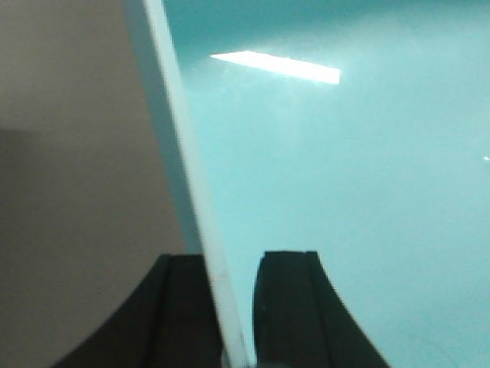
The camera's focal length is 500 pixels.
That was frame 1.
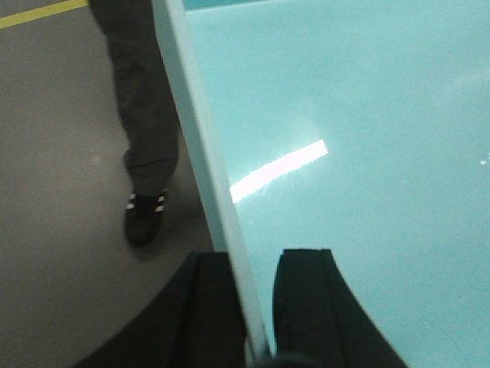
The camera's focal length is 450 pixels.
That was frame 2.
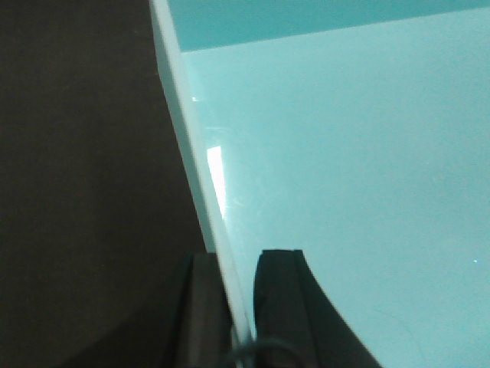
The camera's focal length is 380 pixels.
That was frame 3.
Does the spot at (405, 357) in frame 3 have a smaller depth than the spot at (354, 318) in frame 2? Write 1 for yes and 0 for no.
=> 0
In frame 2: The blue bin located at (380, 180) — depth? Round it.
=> 22 cm
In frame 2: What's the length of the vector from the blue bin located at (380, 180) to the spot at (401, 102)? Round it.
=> 4 cm
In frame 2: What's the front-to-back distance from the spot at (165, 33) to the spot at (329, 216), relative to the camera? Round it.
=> 7 cm
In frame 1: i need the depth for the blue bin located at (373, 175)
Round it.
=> 22 cm
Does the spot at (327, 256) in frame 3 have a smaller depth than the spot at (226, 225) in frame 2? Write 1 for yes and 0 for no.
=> 0
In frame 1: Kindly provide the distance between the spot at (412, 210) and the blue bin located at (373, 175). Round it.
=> 2 cm
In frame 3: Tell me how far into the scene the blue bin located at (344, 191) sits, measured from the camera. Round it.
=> 21 cm
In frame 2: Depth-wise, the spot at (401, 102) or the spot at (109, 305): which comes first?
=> The spot at (401, 102)
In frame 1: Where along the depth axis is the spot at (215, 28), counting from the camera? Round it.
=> 22 cm
